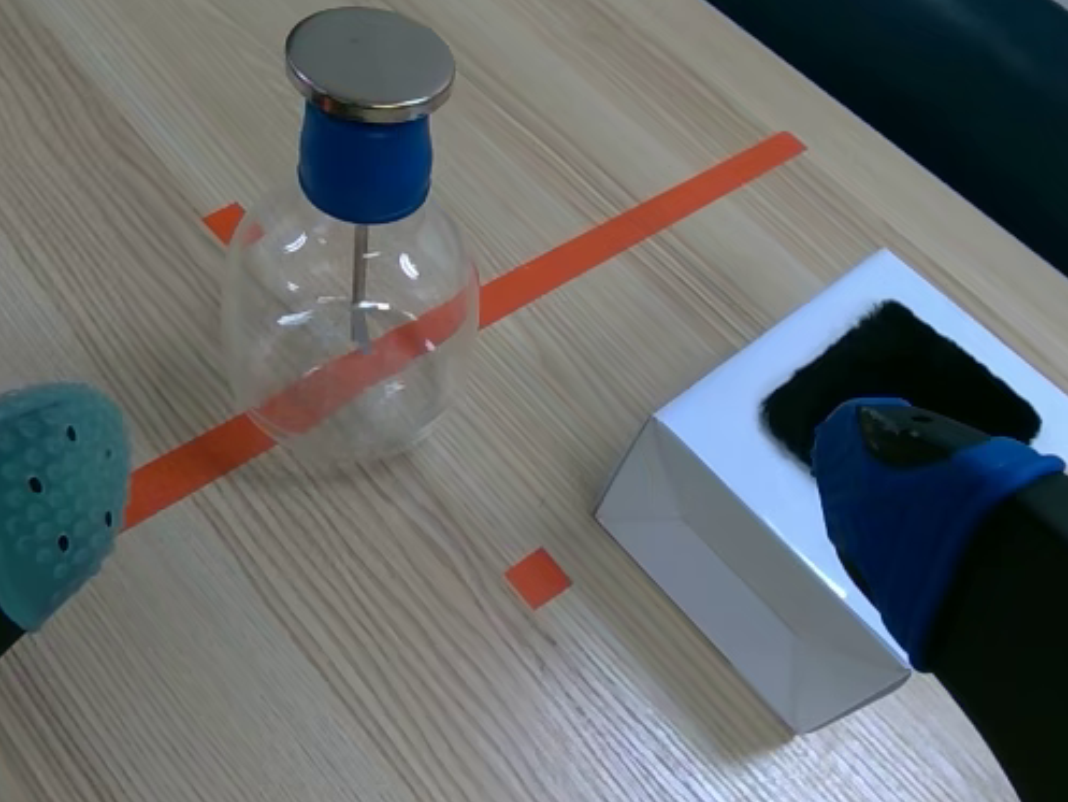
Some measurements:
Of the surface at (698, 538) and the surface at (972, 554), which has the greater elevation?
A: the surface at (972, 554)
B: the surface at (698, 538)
A

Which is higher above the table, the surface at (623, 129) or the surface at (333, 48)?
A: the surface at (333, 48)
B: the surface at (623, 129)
A

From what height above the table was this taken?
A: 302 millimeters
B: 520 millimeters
A

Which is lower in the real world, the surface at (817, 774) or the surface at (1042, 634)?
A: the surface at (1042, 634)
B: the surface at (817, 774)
B

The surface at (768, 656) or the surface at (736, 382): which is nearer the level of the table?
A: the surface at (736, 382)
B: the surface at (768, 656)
B

